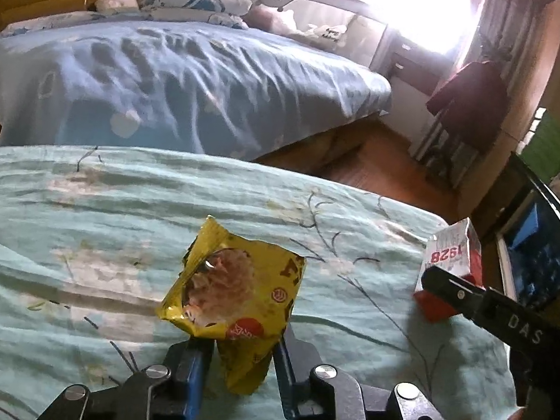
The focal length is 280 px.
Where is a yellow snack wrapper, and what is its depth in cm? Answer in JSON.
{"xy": [234, 292], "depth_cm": 10.2}
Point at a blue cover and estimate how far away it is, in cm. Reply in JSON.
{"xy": [189, 86], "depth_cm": 32.2}
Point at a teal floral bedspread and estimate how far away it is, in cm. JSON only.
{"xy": [37, 260], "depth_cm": 12.9}
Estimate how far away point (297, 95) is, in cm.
52.1
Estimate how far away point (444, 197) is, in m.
1.583
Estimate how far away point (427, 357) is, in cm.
14.3
